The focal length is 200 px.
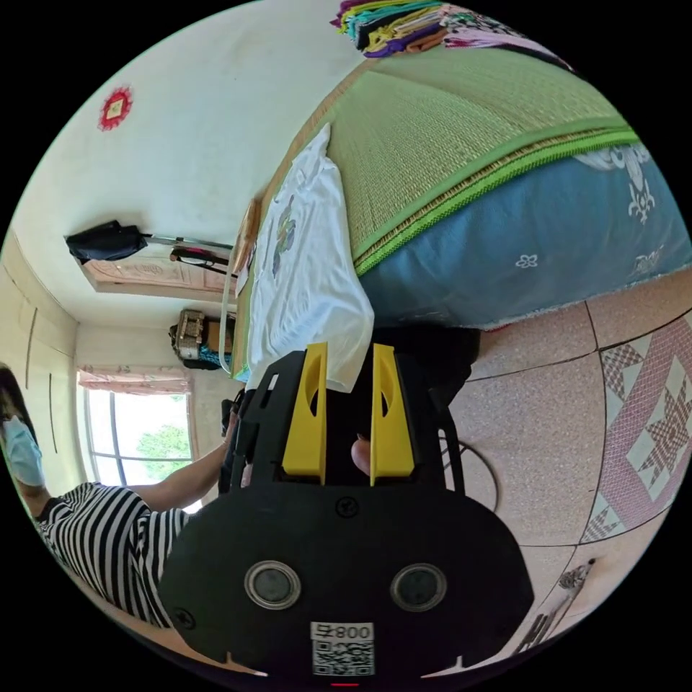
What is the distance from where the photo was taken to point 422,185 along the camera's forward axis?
0.17 metres

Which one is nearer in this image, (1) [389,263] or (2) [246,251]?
(1) [389,263]

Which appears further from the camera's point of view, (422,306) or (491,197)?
(422,306)

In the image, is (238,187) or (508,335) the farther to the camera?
(238,187)

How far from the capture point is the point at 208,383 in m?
3.02

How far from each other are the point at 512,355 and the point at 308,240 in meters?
0.75

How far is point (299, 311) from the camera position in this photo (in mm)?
366

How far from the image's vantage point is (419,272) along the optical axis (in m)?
0.22

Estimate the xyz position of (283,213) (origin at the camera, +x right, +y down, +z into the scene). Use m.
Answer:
(-0.245, -0.521, 0.629)

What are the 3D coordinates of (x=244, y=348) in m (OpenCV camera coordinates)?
(-0.524, -0.018, 0.929)

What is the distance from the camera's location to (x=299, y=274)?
0.39 metres

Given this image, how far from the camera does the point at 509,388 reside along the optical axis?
1.948 feet

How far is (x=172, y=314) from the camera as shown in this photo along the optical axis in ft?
7.76

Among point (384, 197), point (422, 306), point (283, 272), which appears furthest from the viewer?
point (283, 272)

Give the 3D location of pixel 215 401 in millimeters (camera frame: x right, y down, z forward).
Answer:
(-2347, 858, 3028)

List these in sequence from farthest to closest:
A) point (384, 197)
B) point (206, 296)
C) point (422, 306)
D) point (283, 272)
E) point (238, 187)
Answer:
point (206, 296) → point (238, 187) → point (283, 272) → point (422, 306) → point (384, 197)

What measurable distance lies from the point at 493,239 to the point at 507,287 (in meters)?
0.11

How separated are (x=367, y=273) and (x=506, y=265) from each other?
0.564 ft

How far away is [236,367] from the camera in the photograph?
1.10 meters

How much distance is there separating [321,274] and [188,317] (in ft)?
9.98

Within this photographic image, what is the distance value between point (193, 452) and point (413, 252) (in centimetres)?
411.8

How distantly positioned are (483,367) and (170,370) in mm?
4061

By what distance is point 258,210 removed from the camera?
106.0cm
